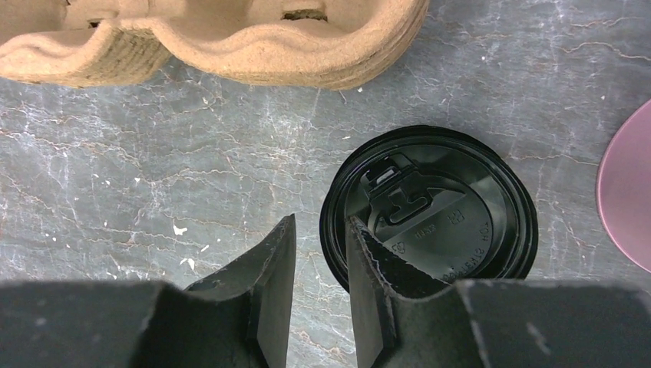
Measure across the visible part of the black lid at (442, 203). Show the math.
Actual size ≈ 9.3 cm
Opposite edges: (321, 212), (530, 197)
Size in the image = √((530 − 321)² + (212 − 197)²) = 210 px
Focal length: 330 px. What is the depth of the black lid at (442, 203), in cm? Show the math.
Depth = focal length × actual size / size in the image = 330 × 9.3 / 210 = 14.6 cm
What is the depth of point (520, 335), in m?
0.031
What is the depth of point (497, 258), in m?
0.151
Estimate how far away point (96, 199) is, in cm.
24.4
